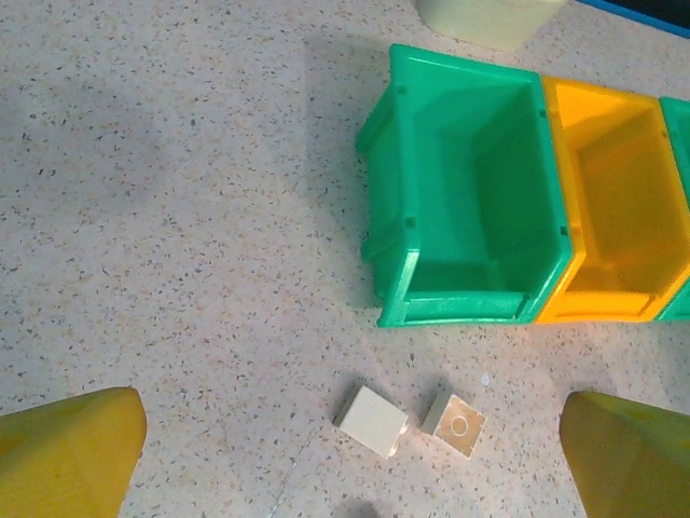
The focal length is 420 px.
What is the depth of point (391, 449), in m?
0.271
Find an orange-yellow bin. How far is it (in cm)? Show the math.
Location: (626, 205)
Edges: (612, 319), (618, 91)
Apparent size = √((618 − 612)² + (319 − 91)²) = 228 px
True size ≈ 18.2 cm
Distance = focal length × true size ÷ apparent size = 420 × 18.2 ÷ 228 = 33.5 cm
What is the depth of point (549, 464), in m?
0.318
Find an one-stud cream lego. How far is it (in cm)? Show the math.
Location: (368, 418)
Edges: (345, 402), (398, 438)
Apparent size = √((398 − 345)² + (438 − 402)²) = 64 px
True size ≈ 4.2 cm
Distance = focal length × true size ÷ apparent size = 420 × 4.2 ÷ 64 = 27.6 cm
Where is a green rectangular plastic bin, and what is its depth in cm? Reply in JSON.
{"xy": [468, 243], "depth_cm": 34.4}
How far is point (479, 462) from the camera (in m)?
0.302
